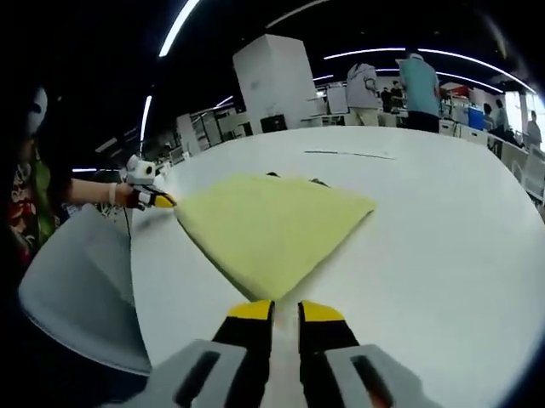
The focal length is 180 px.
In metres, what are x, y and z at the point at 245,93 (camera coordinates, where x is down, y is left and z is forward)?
(-2.335, 0.701, 2.744)

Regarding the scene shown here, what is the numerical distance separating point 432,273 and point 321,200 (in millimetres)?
179

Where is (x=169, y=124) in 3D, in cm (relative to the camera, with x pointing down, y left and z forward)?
(-300.7, 367.1, 441.7)

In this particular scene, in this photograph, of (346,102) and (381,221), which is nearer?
(381,221)

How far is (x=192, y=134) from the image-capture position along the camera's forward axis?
194.70 inches

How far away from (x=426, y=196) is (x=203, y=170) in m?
0.766

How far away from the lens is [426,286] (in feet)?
0.357

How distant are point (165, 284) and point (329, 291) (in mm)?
195

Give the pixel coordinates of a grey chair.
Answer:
(77, 289)

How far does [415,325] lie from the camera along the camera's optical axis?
3.40 inches

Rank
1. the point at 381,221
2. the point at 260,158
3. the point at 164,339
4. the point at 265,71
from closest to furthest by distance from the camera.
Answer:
the point at 164,339
the point at 381,221
the point at 260,158
the point at 265,71

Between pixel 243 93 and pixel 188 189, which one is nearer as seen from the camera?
pixel 188 189

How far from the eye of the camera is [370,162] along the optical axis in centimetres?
36.2

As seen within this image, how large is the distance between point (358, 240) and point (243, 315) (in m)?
0.143

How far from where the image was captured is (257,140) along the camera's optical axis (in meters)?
1.096

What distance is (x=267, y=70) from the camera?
7.222ft

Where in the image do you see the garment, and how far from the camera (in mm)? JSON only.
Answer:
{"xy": [267, 221], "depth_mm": 233}

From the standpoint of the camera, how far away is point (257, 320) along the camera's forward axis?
7.7 centimetres

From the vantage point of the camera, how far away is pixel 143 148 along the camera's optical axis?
13.196ft
